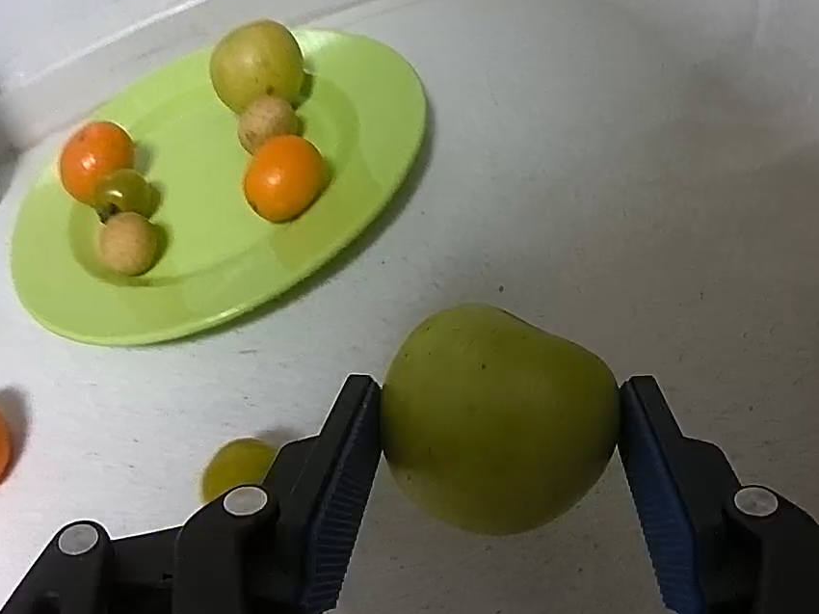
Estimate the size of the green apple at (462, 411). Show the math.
True size ≈ 4.6 cm
Edge pixels: (384, 375), (602, 476)
Size in pixels = sqrt((602 - 384)^2 + (476 - 375)^2) = 240 px
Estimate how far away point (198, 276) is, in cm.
21.1
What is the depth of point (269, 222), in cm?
23.3
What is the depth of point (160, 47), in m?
0.34
